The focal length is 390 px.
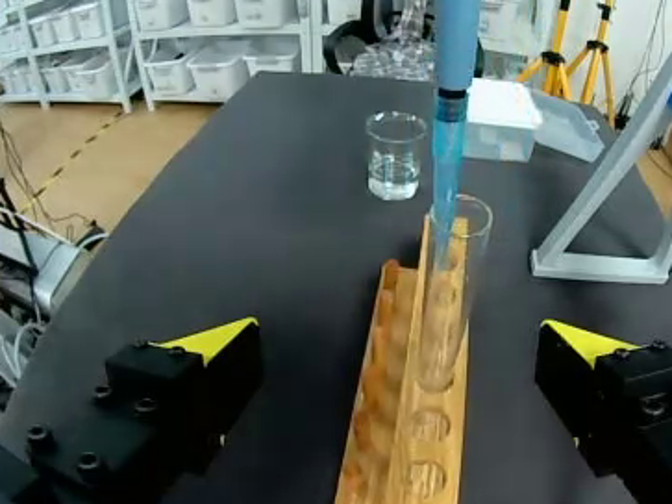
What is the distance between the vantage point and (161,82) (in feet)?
6.803

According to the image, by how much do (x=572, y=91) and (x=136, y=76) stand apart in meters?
2.917

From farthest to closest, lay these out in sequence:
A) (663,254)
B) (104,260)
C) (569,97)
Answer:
(569,97), (104,260), (663,254)

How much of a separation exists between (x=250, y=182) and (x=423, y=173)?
215 millimetres

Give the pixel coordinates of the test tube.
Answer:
(458,265)

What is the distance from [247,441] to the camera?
26.5 centimetres

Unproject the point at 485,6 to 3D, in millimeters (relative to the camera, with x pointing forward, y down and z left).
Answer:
(1361, -1059, -628)

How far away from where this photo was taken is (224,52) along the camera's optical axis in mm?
1997

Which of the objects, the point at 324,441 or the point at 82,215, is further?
the point at 82,215

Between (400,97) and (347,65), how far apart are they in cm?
92.1

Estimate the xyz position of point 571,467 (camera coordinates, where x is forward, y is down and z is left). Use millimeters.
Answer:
(220, 170, -161)

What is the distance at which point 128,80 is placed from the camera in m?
2.247

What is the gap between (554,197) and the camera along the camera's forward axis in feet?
1.390

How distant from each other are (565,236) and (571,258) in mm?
42

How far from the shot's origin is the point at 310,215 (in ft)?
1.405

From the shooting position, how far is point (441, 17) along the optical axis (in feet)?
0.246

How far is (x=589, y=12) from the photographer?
5.086ft

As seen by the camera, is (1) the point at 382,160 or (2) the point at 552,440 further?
(1) the point at 382,160
